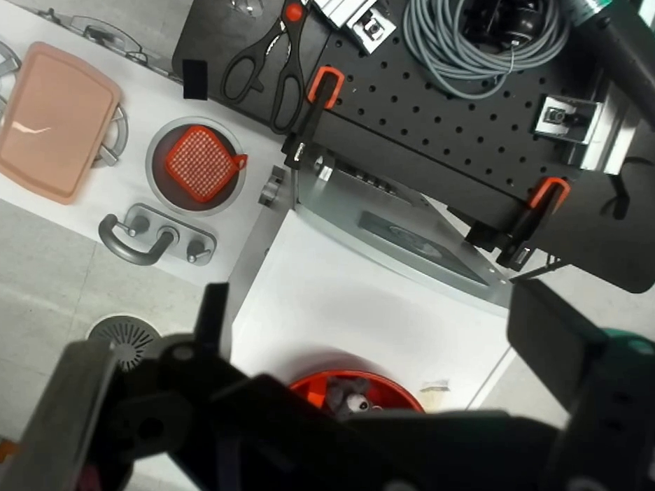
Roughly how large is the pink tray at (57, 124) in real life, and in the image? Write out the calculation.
Actual size ≈ 23.0 cm
Opposite edges: (30, 191), (84, 61)
Size in the image = √((84 - 30)² + (191 - 61)²) = 141 px
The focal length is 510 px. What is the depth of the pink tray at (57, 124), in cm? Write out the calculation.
Distance = focal length × actual size / size in the image = 510 × 23.0 / 141 = 83.2 cm
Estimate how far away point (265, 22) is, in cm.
52.8
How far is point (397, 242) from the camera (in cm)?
47.1
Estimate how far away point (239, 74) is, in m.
0.55
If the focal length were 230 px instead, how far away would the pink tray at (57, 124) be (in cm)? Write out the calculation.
Distance = focal length × actual size / size in the image = 230 × 23.0 / 141 = 37.5 cm
